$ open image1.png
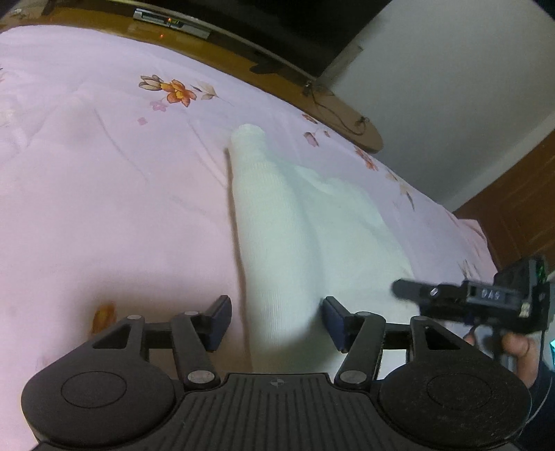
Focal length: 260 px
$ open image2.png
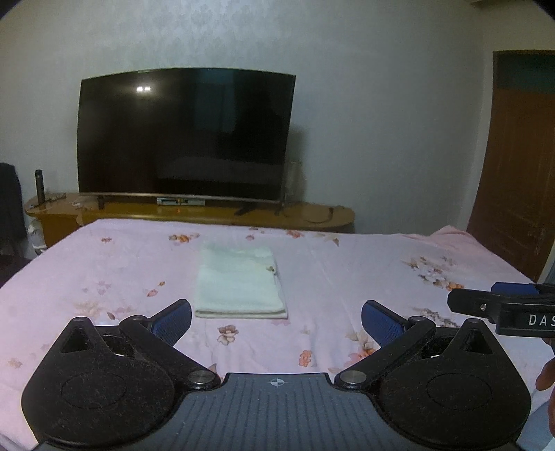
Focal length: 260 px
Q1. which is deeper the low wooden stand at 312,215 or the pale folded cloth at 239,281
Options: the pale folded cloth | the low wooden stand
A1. the low wooden stand

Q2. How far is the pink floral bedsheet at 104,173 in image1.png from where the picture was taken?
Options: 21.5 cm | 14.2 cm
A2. 14.2 cm

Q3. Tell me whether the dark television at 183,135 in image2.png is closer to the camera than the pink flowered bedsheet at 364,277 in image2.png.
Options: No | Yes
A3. No

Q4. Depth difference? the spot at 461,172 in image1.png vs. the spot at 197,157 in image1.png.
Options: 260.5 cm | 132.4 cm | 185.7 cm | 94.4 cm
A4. 132.4 cm

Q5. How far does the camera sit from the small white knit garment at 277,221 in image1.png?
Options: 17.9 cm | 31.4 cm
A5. 17.9 cm

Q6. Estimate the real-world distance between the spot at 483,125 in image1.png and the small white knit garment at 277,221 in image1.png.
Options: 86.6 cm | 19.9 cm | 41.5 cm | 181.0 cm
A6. 181.0 cm

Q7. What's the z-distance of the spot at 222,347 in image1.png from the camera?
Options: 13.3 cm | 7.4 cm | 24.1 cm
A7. 13.3 cm

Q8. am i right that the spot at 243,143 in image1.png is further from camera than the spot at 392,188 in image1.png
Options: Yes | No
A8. No

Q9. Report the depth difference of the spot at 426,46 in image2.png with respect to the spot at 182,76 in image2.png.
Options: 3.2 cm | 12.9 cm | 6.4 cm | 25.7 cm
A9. 25.7 cm

